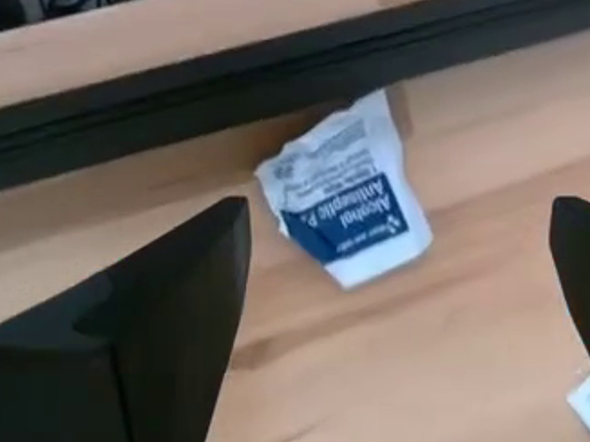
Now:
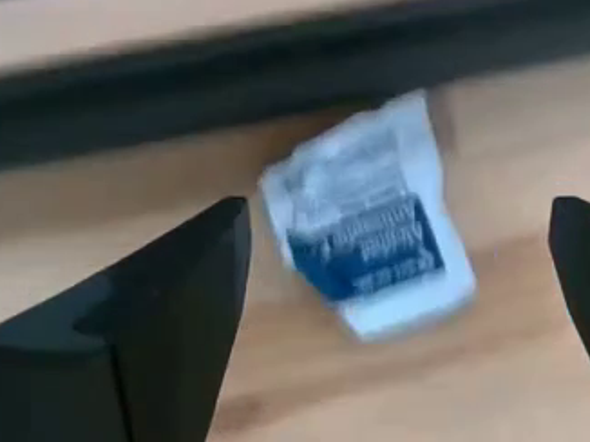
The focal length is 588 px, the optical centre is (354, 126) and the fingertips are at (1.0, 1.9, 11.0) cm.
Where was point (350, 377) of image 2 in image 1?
[339, 319]
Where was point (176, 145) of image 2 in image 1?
[177, 147]
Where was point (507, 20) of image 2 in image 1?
[448, 30]
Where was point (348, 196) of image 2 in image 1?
[329, 180]
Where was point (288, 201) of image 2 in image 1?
[280, 187]
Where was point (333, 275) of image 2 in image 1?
[321, 241]
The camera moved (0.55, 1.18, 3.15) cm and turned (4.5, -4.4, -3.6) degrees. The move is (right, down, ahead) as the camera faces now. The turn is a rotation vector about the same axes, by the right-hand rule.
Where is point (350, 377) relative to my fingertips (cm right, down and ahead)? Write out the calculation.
In image 1: (339, 319)
Lens distortion: small
With the camera's turn undone = (339, 319) rotated by (-4.5, 4.4, 3.6) degrees = (370, 372)
Shift in x = 370 − 350 = 20 px
Pixels from centre = 370 − 354 = 16 px
Depth = (focal length × move right − pixels from centre × move ahead) / shift = (588 × 0.55 − 16 × 3.15) / 20 = (323.4 − 50.4) / 20 = 273 / 20 = 13.7 cm
Right of the camera = (x − centre x) × depth / focal length = (350 − 354) × 13.7 / 588 = -0.1 cm
Down from the camera = (y − centre y) × depth / focal length = (377 − 126) × 13.7 / 588 = 5.8 cm
Offset = (right, down, depth) − fingertips = (-0.1, 5.8, 13.7) − (1.0, 1.9, 11.0) = (-1.1, 3.9, 2.7) cm
Is that point where the fingertips would close? no
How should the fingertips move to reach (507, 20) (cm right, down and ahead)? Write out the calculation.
In image 1: (448, 30)
Lens distortion: small
With the camera's turn undone = (448, 30) rotated by (-4.5, 4.4, 3.6) degrees = (498, 83)
Shift in y = 83 − 20 = 63 px
Pixels from centre = 83 − 126 = -43 px
Depth = (focal length × move down − pixels from centre × move ahead) / shift = (588 × 1.18 − (-43) × 3.15) / 63 = (693.84 − (-135.45)) / 63 = 829.29 / 63 = 13.2 cm
Right of the camera = (x − centre x) × depth / focal length = (507 − 354) × 13.2 / 588 = 3.4 cm
Down from the camera = (y − centre y) × depth / focal length = (20 − 126) × 13.2 / 588 = -2.4 cm
Offset = (right, down, depth) − fingertips = (3.4, -2.4, 13.2) − (1.0, 1.9, 11.0) = (2.4, -4.3, 2.2) cm
Is that point where the fingertips would close? no
